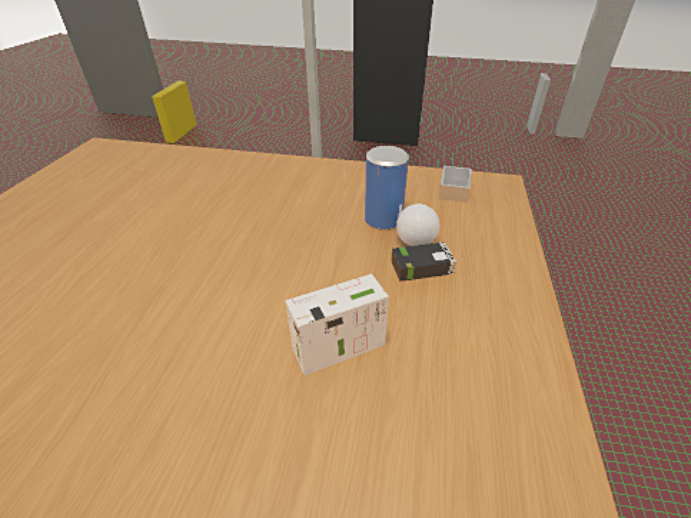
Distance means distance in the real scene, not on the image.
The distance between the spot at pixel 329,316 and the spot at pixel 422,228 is 9.8 inches.
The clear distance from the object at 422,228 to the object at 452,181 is 4.6 inches.
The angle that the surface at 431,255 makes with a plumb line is 90°.
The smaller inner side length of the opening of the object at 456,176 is 1.8 inches.
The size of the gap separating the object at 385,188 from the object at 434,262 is 3.1 inches.
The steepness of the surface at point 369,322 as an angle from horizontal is 90°.
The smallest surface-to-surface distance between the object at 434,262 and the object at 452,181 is 6.6 inches.
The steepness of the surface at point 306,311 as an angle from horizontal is 0°.
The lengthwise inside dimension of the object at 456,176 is 2.8 inches.
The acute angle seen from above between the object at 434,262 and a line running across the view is 11°.
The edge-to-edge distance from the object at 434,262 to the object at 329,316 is 3.6 inches.
